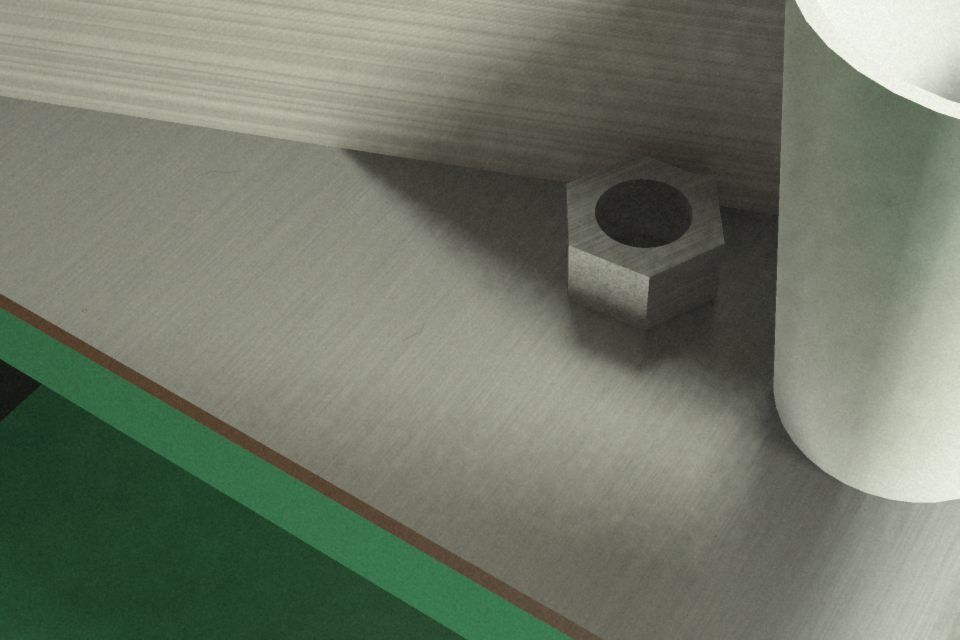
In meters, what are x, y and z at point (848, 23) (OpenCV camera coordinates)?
(0.063, -0.050, 0.225)

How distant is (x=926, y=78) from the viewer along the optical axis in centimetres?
24.0

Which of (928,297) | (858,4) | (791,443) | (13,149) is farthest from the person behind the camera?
(13,149)

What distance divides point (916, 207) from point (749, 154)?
0.105 metres

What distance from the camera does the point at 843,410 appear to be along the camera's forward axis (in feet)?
0.774

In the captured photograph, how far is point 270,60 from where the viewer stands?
30.6 centimetres

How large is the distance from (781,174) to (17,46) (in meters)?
0.198

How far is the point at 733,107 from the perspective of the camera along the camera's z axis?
0.924 ft

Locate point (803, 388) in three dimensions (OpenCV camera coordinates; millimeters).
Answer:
(60, 13, 244)

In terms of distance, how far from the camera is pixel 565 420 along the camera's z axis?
266 millimetres

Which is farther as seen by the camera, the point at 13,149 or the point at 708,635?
the point at 13,149

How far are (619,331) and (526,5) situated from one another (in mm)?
71

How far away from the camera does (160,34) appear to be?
0.309 meters

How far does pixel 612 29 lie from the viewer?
0.275 m

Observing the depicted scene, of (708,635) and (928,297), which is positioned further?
(708,635)

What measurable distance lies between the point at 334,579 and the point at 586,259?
0.737 meters

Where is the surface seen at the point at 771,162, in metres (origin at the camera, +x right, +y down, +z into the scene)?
(0.064, -0.035, 0.290)

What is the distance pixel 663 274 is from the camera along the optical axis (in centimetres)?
26.9

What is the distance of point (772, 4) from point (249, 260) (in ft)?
0.413

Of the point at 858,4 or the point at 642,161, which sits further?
the point at 642,161

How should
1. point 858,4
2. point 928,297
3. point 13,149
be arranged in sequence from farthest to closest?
point 13,149 → point 858,4 → point 928,297

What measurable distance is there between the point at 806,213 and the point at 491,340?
88 millimetres

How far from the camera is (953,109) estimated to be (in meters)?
0.172
